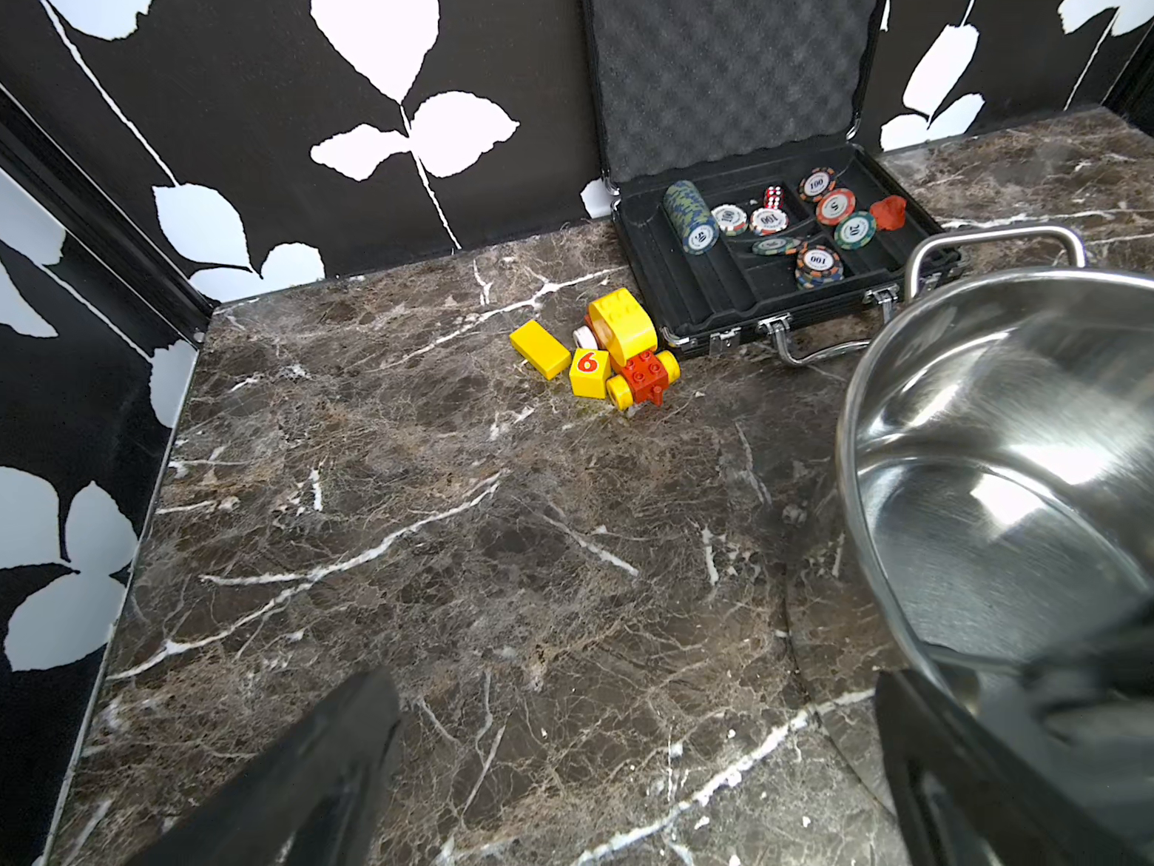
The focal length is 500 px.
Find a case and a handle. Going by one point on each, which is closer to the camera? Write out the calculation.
Case: pixel (731, 65), depth ≈ 49.2 cm
Handle: pixel (1076, 260), depth ≈ 27.5 cm
Compare the depths: 27.5 < 49.2
Closer: handle
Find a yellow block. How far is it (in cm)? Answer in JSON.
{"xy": [534, 343], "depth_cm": 46.2}
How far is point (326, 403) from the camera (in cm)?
45.8
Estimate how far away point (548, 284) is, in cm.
52.6
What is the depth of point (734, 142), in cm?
54.5
